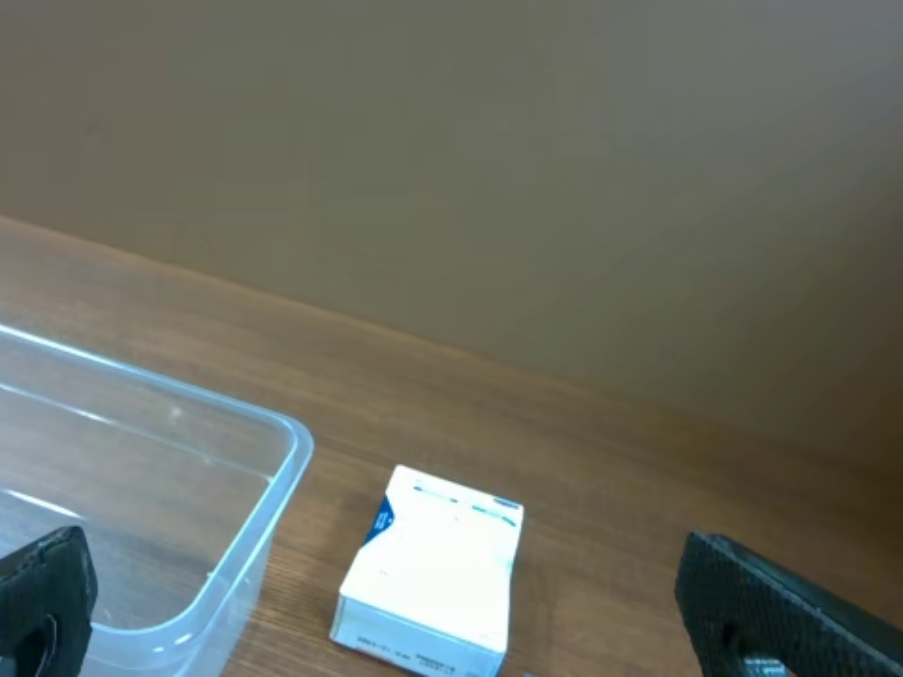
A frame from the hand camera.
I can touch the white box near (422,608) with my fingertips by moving 8 mm to the right, 157 mm down and 129 mm forward.
